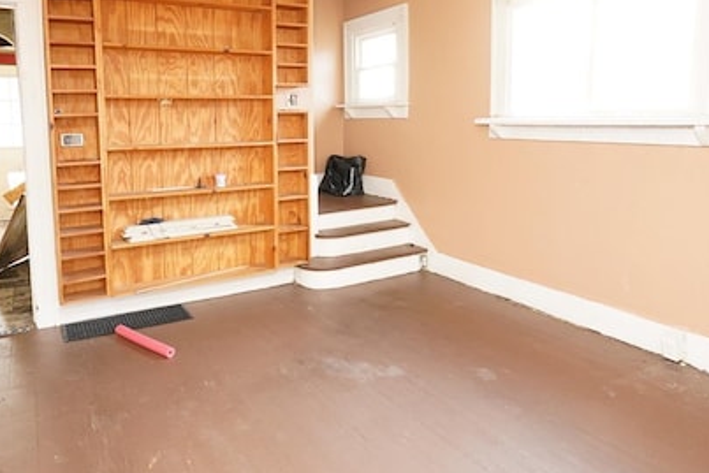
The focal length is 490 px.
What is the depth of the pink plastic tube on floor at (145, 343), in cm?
294.9
